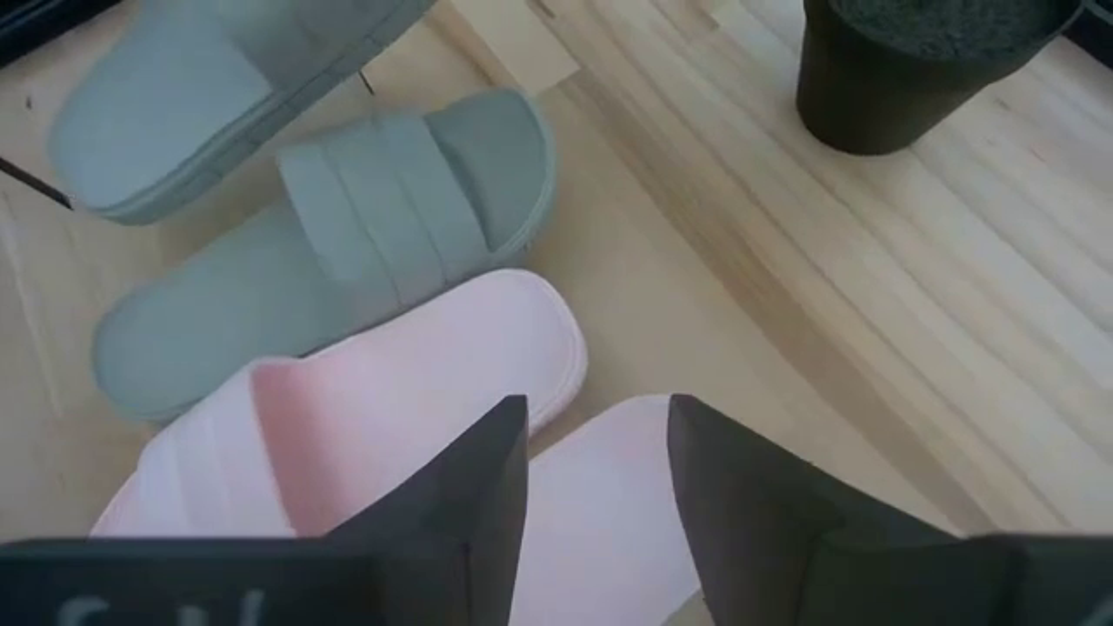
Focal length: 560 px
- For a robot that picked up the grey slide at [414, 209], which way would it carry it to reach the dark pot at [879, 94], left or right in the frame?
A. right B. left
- A. right
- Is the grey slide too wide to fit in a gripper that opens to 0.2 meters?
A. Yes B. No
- B. No
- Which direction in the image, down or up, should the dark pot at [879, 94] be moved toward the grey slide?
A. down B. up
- A. down
